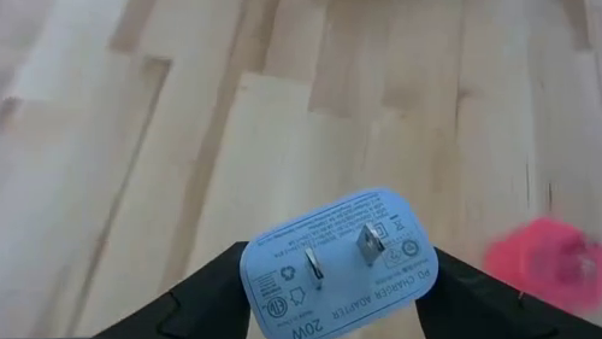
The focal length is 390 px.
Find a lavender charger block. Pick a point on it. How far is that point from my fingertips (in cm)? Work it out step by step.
Where the fingertips would meet: at (333, 260), depth ≈ 11.0 cm
Lavender charger block: at (338, 267), depth ≈ 8.1 cm
Ahead = object depth - fingertip depth = 8.1 - 11.0 = -2.9 cm
Right of the fingertips ≈ -0.1 cm
Down from the fingertips ≈ -0.3 cm
Total distance = sqrt(ahead^2 + right^2 + down^2) = sqrt((-2.9)^2 + (-0.1)^2 + (-0.3)^2) = 2.9 cm
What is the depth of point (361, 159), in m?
0.201
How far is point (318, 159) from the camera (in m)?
0.200
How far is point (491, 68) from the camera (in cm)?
22.7
